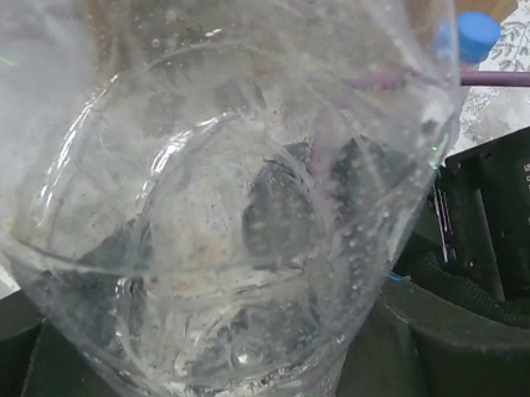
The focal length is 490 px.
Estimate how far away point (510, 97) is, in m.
0.58
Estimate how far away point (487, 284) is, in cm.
20.8
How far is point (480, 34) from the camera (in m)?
0.33
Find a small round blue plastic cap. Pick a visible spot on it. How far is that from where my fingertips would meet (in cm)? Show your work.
Where the fingertips would meet: pixel (231, 235), depth ≈ 14.9 cm
Small round blue plastic cap: pixel (478, 30), depth ≈ 32.9 cm
Ahead = object depth - fingertip depth = 32.9 - 14.9 = 18.0 cm
Right of the fingertips ≈ 16.6 cm
Down from the fingertips ≈ -11.8 cm
Distance = √(ahead² + right² + down²) = √(18.0² + 16.6² + (-11.8)²) = 27.2 cm
